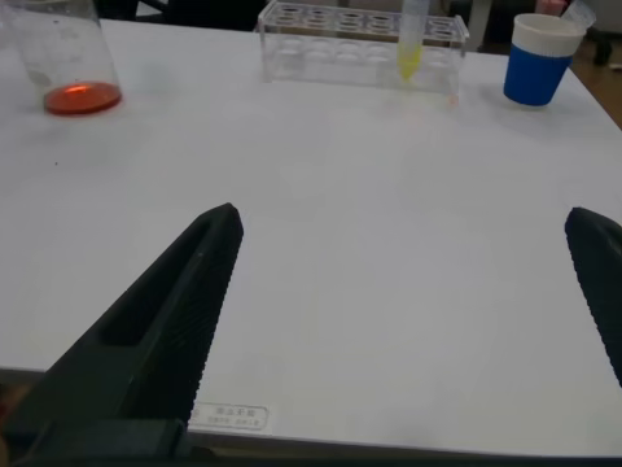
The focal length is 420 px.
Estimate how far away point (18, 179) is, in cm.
34.4
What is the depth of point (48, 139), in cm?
39.2
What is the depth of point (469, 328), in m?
0.265
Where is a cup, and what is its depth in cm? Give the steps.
Pixel: (547, 38)
Endpoints: (510, 56), (568, 65)
Span in pixels = √((568 - 510)² + (65 - 56)²) = 59 px
True span ≈ 6.3 cm
Depth = focal length × true span / span in pixels = 420 × 6.3 / 59 = 44.8 cm
